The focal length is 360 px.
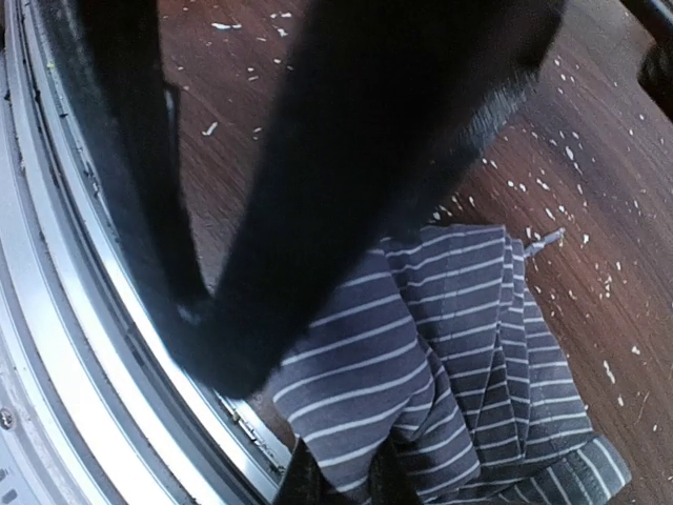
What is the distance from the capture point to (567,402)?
98 millimetres

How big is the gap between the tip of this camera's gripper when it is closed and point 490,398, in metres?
0.05

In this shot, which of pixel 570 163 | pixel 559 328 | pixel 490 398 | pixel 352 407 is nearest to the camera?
pixel 352 407

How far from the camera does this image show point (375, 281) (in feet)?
0.30

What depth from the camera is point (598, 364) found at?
0.12 meters

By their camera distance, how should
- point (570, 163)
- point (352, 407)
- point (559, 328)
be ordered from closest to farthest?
point (352, 407)
point (559, 328)
point (570, 163)

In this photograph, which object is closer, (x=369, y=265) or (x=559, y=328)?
(x=369, y=265)

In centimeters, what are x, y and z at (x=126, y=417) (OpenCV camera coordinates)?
(-8.5, 6.6, 11.2)

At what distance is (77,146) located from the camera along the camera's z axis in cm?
14.5

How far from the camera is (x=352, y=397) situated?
0.07m

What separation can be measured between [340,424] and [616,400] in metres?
0.14

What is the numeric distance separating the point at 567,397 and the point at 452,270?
0.06 meters

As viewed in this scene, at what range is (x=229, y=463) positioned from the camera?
12.1 cm

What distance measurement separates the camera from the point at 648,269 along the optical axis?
0.448 feet

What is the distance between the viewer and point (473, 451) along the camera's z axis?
0.09 meters

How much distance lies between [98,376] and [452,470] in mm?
134

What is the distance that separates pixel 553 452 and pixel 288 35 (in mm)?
217

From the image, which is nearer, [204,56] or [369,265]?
[369,265]

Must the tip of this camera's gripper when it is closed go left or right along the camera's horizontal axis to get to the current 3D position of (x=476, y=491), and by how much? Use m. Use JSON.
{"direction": "right", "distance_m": 0.043}

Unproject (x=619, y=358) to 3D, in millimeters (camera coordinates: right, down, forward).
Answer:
(128, 50, 124)

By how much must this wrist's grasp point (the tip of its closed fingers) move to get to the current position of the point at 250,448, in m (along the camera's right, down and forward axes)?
(-0.038, 0.025, 0.033)

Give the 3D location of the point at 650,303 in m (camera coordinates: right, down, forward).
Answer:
(0.156, 0.027, 0.132)

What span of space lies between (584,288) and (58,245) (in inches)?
9.40

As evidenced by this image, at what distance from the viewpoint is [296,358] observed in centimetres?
8.0

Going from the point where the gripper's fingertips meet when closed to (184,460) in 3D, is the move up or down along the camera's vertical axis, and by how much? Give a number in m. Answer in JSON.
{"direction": "down", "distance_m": 0.025}

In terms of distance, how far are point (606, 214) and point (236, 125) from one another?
182 mm

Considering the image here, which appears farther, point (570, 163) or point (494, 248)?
point (570, 163)
